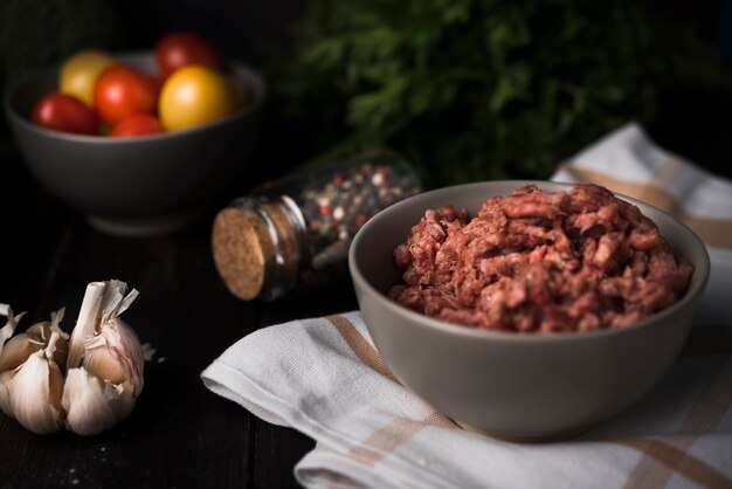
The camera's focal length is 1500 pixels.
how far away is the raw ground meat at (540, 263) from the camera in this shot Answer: ~55.6 centimeters.
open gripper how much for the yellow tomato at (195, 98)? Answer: ~3.9 centimeters.
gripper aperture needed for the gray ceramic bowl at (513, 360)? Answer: ~11.3 centimeters.
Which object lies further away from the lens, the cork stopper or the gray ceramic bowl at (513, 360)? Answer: The cork stopper.
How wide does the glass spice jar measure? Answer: ~5.4 centimeters.
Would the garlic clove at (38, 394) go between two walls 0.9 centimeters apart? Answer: No.
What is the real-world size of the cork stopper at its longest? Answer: ~4.3 centimeters.
